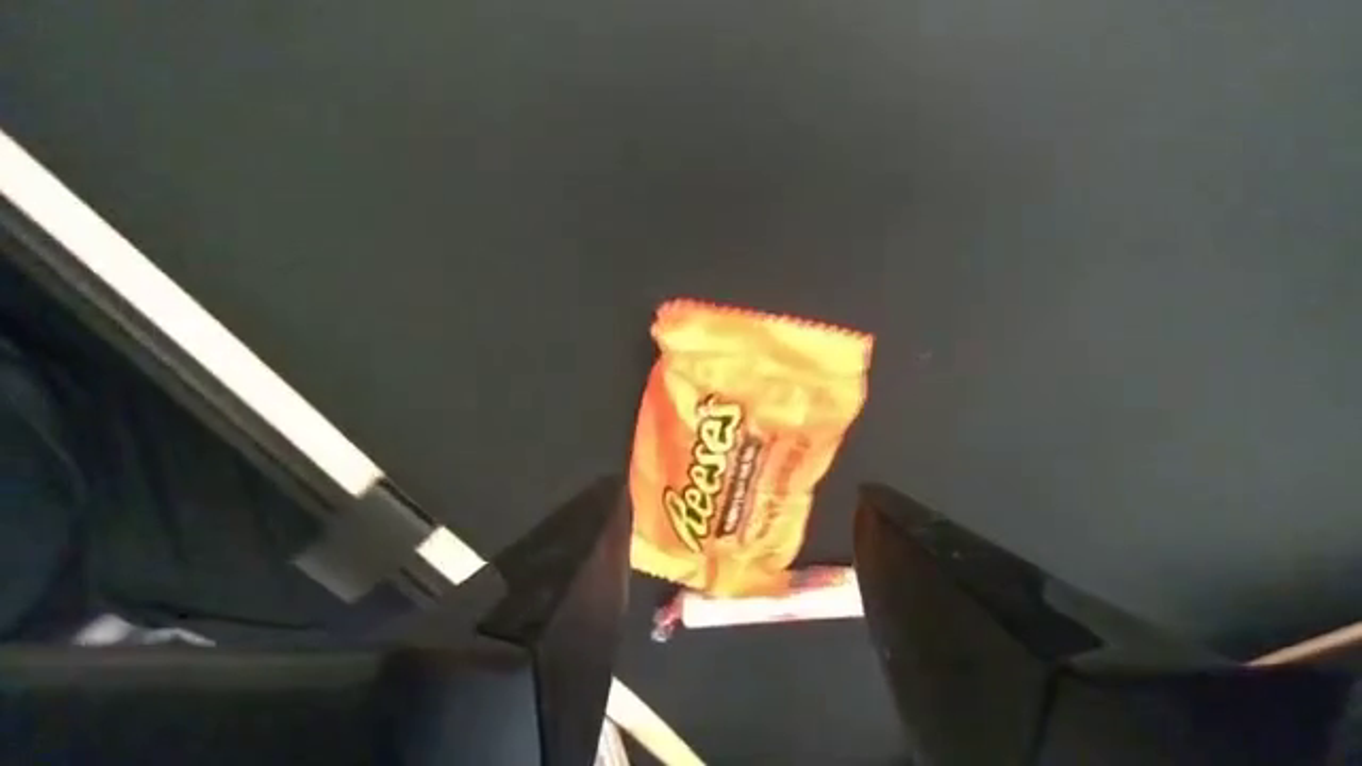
From the camera, how far is the thin stick at column 750, row 607? Answer in a sentence.
Answer:
The camera's distance to the thin stick at column 750, row 607 comes out to 201 mm.
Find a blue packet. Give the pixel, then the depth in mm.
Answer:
No blue packet in view, so I can't say.
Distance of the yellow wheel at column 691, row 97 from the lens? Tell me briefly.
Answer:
I can't find the yellow wheel in this picture.
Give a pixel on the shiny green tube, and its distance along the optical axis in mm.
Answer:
This image doesn't seem to have a shiny green tube in it.
For my lab report, what is the width of the orange packet? Answer in a sentence.
Answer:
The span of the orange packet from edge to edge is 51 mm.
